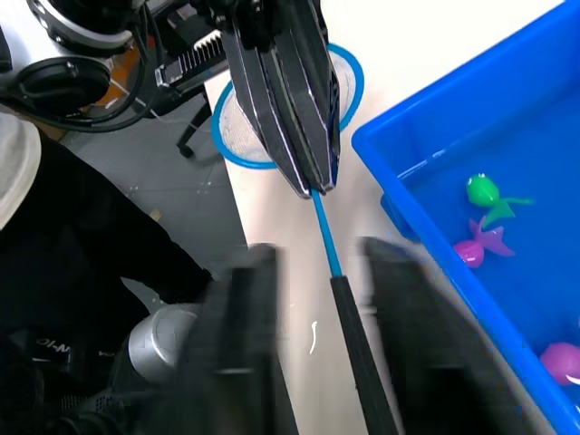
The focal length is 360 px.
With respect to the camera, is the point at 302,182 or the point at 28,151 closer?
the point at 302,182

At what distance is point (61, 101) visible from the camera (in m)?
0.259

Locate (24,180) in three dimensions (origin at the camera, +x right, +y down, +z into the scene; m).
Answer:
(-0.357, -0.046, 0.474)

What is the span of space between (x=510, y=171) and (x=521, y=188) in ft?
0.053

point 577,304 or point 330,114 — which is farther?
point 577,304

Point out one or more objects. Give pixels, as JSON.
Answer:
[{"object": "net", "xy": [244, 136]}]

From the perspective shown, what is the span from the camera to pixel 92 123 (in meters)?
0.291

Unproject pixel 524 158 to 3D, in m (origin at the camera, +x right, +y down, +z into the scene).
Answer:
(0.167, -0.040, 0.249)

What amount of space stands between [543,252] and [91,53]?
326 mm

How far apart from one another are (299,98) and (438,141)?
0.553 ft

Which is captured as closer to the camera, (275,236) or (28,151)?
(275,236)

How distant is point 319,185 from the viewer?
4.41 inches

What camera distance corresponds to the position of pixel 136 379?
360 mm

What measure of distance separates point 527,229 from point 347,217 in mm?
127

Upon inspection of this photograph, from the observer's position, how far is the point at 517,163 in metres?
0.249

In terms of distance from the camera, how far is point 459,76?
223 mm

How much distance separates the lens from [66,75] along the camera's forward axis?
0.243m

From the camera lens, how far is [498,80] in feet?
0.757
